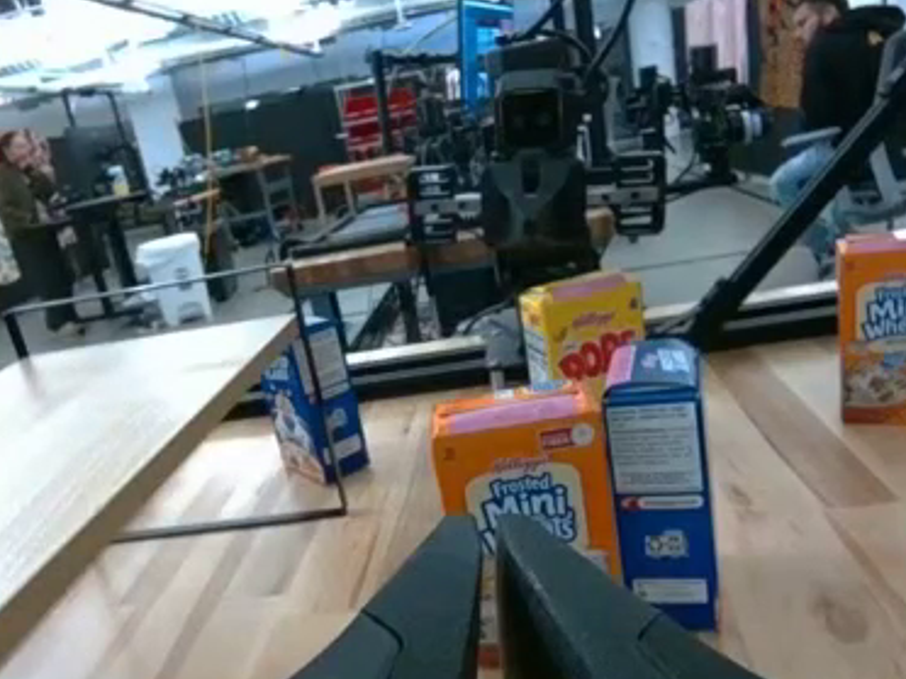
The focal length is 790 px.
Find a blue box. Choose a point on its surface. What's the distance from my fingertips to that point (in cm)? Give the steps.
Where the fingertips would meet: pixel (494, 553), depth ~ 11.0 cm
Blue box: pixel (651, 405), depth ~ 33.5 cm
Forward = object depth - fingertip depth = 33.5 - 11.0 = 22.5 cm
Right of the fingertips ~ 8.8 cm
Down from the fingertips ~ -2.4 cm
Straight-line distance = sqrt(forward**2 + right**2 + down**2) = sqrt(22.5**2 + 8.8**2 + (-2.4)**2) = 24.3 cm
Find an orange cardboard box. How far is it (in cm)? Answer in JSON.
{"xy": [517, 436], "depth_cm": 33.6}
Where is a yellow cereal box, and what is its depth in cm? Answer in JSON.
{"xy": [580, 312], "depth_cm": 49.0}
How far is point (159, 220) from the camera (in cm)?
437.1
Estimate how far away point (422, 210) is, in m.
0.59
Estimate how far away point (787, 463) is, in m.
0.51
